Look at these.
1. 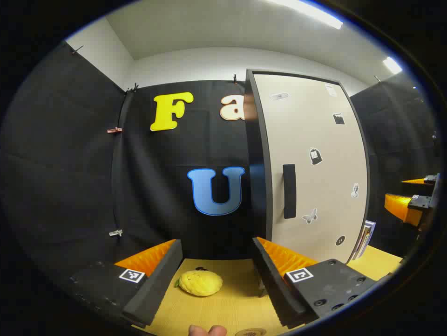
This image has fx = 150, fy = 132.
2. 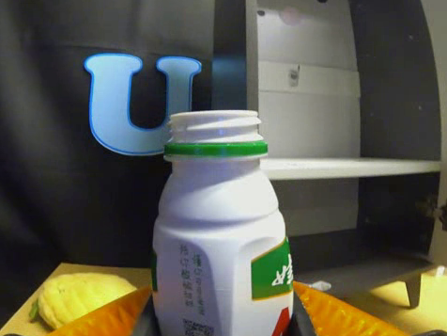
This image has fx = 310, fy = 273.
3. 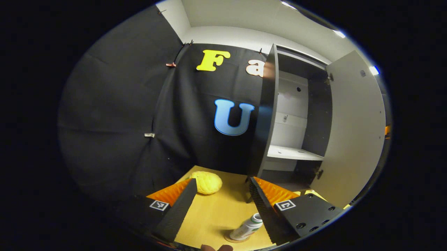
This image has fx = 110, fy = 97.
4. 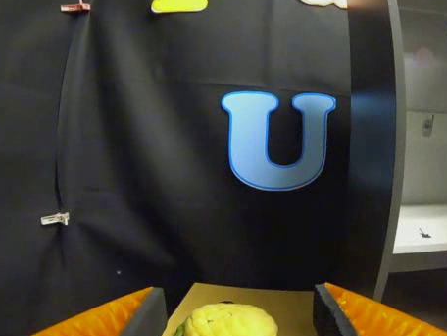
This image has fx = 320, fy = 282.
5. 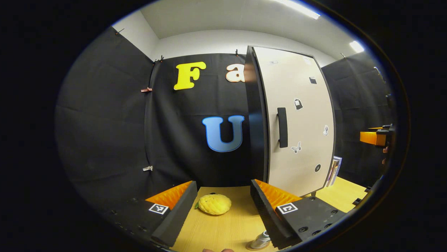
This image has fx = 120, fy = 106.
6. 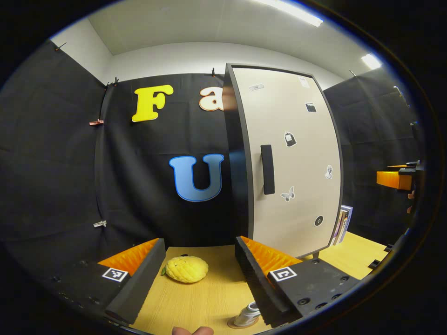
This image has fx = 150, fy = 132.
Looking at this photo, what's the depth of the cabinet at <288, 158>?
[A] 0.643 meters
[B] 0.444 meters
B
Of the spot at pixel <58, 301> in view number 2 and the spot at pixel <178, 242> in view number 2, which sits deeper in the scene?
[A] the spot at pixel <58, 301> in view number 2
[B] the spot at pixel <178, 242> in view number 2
A
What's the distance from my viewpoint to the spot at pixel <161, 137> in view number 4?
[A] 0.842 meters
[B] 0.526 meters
A
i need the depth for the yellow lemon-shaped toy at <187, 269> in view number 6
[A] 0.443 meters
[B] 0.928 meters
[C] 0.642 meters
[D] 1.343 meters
A
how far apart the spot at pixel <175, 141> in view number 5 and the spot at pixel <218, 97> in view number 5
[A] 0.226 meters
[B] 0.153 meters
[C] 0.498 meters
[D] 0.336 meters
C
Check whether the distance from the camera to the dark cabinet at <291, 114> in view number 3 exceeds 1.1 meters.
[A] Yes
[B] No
B
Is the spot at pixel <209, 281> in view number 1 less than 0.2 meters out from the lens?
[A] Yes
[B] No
B
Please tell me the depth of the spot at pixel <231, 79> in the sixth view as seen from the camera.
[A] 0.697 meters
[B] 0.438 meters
B
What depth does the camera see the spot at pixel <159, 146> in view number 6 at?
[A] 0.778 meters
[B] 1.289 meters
A
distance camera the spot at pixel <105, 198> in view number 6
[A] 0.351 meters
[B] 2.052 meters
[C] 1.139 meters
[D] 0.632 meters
D
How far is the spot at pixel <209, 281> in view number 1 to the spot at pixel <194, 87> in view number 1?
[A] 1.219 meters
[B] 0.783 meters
A
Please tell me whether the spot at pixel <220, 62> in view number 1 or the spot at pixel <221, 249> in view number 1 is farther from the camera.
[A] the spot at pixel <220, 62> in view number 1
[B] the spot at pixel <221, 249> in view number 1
A
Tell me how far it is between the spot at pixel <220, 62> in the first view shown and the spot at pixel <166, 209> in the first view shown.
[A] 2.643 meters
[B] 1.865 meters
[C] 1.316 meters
C
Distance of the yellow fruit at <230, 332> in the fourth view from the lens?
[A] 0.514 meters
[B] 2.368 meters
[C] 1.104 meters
A
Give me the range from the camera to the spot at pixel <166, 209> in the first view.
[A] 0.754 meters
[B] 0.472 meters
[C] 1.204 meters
A
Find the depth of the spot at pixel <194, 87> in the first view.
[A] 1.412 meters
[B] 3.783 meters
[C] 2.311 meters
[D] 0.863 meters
D
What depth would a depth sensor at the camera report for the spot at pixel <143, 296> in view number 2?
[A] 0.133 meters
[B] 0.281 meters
A
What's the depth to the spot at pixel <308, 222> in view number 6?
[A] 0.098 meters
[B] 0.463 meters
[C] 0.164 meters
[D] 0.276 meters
B
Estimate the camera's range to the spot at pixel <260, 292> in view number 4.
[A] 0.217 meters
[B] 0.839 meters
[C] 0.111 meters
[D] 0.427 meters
B
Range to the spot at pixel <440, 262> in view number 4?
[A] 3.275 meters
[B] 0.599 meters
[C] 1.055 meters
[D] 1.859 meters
B
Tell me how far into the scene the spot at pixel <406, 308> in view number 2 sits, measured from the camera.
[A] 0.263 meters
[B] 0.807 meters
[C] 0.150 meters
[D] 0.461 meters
D
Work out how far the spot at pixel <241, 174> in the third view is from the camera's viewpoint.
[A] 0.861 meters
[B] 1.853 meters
A
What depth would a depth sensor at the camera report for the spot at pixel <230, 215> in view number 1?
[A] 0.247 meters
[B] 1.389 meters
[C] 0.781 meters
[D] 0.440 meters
C
